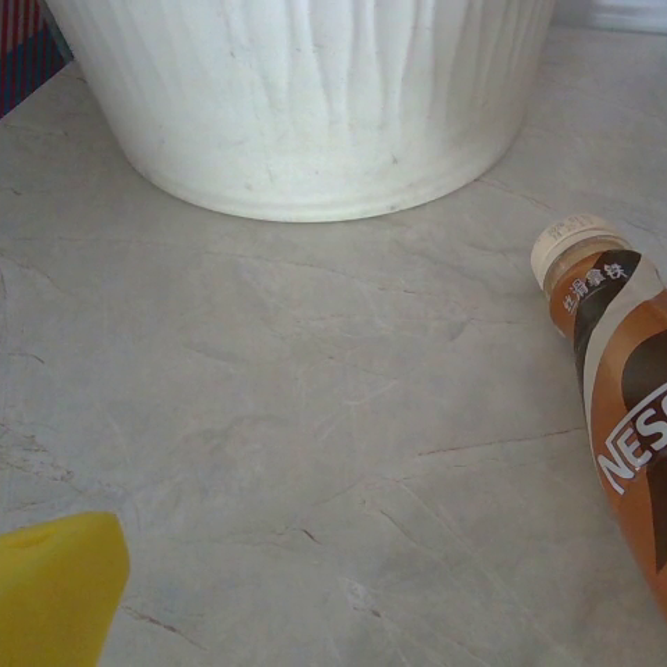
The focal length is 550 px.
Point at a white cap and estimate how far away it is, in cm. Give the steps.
Pixel: (573, 229)
Opposite edges: (532, 267), (600, 219)
Apparent size = √((600 - 532)² + (267 - 219)²) = 83 px
Physical size ≈ 2.9 cm
Depth = focal length × physical size / apparent size = 550 × 2.9 / 83 = 19.2 cm
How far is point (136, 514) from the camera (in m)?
0.157
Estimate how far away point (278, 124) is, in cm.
19.5
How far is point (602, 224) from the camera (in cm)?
19.3
